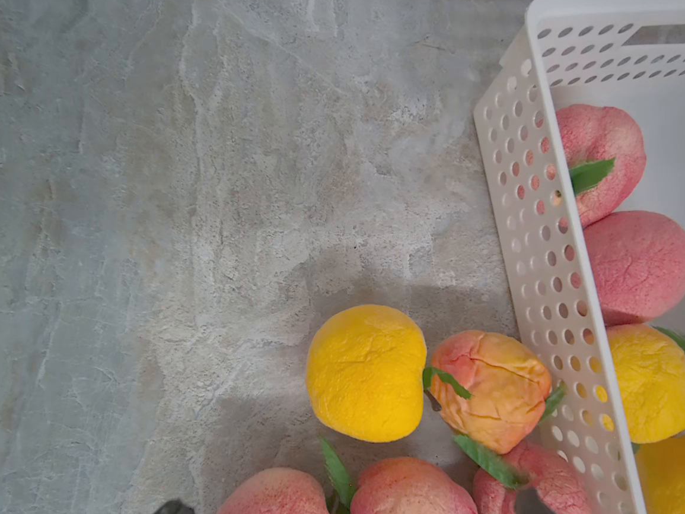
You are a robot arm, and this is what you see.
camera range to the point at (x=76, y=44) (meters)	0.263
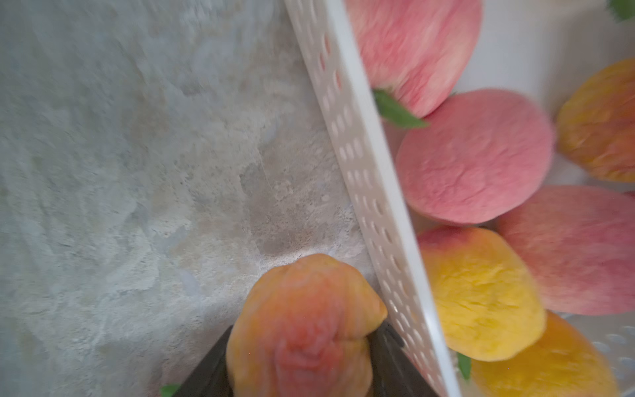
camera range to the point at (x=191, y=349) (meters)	0.160
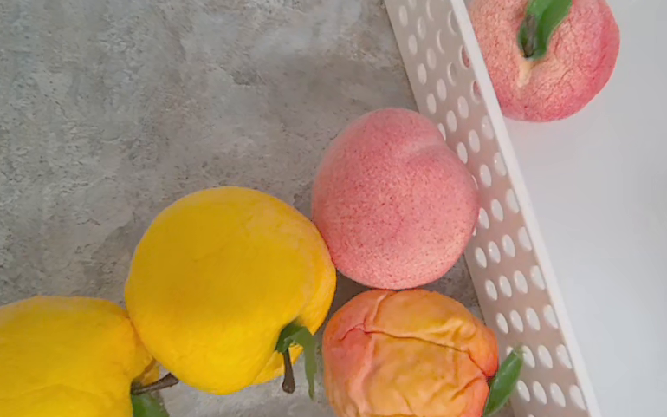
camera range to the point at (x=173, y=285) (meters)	0.199
